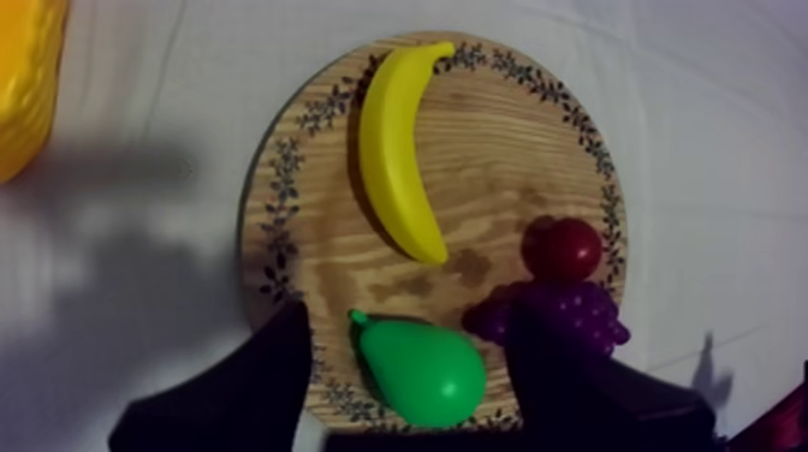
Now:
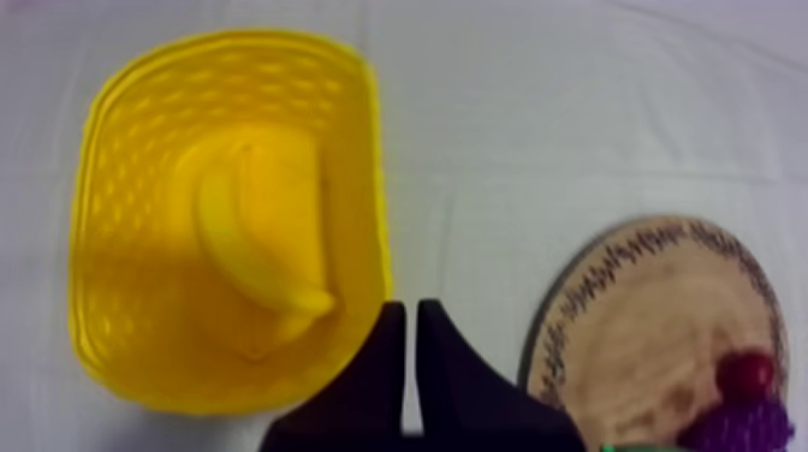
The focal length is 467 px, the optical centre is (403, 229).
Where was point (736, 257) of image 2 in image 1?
[557, 101]
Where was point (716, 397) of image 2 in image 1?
[521, 272]
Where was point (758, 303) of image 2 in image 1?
[586, 163]
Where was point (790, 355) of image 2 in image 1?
[628, 239]
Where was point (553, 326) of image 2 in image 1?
[285, 140]
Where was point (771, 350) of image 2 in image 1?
[601, 226]
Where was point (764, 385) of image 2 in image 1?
[588, 267]
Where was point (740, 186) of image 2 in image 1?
[576, 34]
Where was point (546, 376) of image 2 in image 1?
[271, 206]
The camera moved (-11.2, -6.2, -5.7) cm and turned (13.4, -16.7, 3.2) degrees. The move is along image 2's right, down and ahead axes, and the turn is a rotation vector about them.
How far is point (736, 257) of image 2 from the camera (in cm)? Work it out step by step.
In image 1: (557, 101)
Lens distortion: too large to triangulate
Estimated depth ≈ 39.2 cm
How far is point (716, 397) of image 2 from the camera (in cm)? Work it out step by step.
In image 1: (521, 272)
Lens distortion: too large to triangulate
Estimated depth ≈ 36.1 cm
